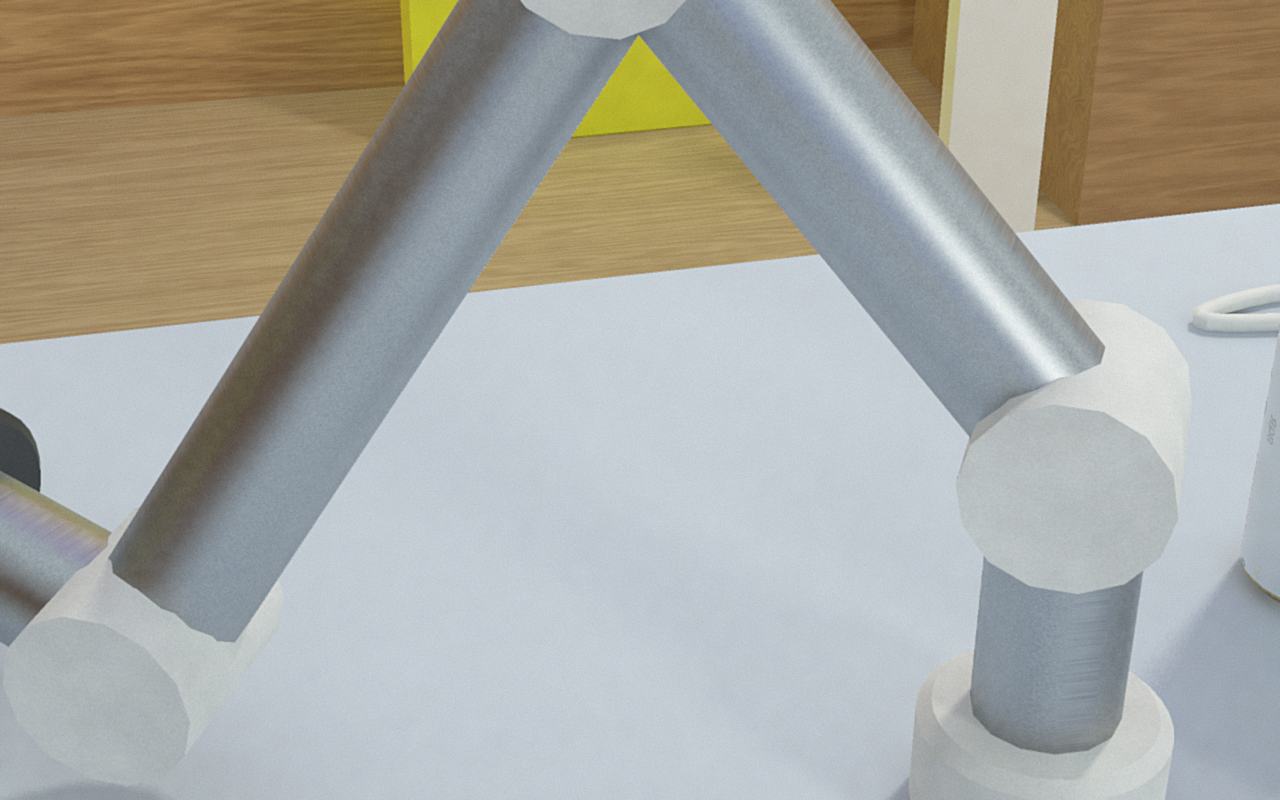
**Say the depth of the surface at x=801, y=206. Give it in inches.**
19.3

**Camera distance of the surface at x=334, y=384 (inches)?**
20.0

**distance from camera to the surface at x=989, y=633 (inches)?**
21.3

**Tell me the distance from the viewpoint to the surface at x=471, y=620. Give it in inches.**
25.7

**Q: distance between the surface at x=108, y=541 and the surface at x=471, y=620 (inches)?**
5.3

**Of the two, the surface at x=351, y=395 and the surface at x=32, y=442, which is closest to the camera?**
surface at x=351, y=395

